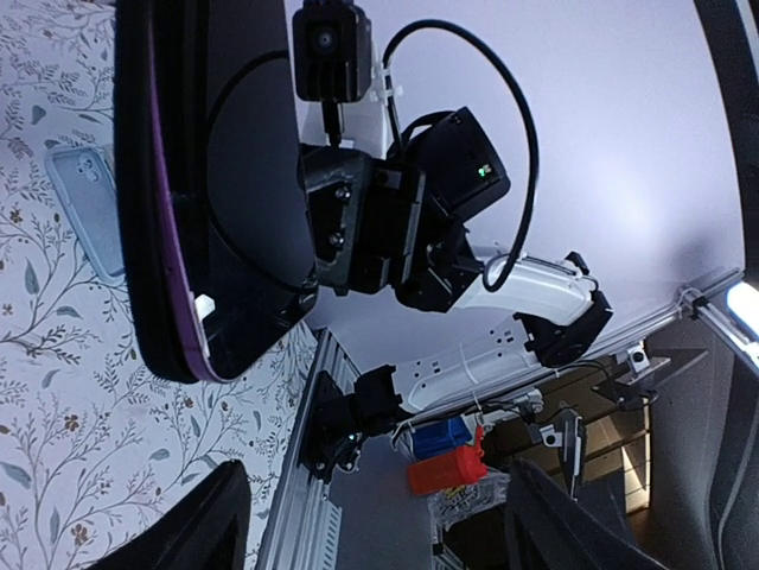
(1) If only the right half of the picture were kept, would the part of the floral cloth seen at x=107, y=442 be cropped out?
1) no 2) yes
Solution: 2)
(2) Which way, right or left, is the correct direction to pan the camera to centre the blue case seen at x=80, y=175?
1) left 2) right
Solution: 1)
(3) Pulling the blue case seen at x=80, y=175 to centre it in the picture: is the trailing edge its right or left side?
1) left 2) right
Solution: 1)
